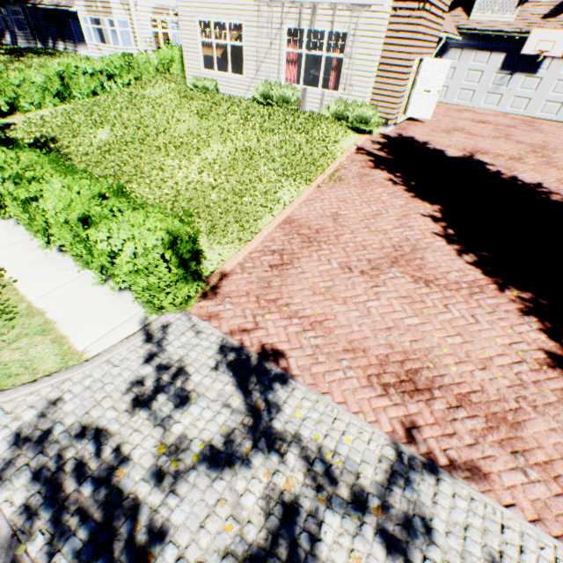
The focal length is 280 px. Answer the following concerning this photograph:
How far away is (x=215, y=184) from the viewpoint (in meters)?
8.61

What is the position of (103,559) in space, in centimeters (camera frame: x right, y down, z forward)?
(-177, 277, 280)

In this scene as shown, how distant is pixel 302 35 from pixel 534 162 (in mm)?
18113

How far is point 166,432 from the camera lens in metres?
3.69

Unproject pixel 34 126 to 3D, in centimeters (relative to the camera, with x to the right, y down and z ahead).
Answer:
(-1037, -652, 1183)

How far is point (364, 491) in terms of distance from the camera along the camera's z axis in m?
3.38

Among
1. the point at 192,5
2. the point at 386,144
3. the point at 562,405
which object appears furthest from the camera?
the point at 192,5

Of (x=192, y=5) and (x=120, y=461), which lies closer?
(x=120, y=461)

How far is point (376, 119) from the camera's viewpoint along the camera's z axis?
11.0 m

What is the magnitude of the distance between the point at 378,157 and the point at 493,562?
10.4 metres

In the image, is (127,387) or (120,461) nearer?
(120,461)

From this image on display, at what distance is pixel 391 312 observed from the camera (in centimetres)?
538

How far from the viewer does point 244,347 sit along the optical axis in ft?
15.8

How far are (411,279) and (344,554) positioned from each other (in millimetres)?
4708

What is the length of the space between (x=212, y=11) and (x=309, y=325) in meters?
15.6

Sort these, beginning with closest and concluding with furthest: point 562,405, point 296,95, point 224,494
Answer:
point 224,494 → point 562,405 → point 296,95

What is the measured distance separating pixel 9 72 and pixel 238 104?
33.8 ft

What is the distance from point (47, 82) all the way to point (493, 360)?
19.6 meters

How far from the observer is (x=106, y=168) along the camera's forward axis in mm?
9188

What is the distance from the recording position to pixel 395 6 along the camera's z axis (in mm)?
9859

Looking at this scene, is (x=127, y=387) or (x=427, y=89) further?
(x=427, y=89)

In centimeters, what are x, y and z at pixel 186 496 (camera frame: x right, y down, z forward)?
(-107, 244, 320)

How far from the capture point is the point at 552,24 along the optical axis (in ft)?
46.2
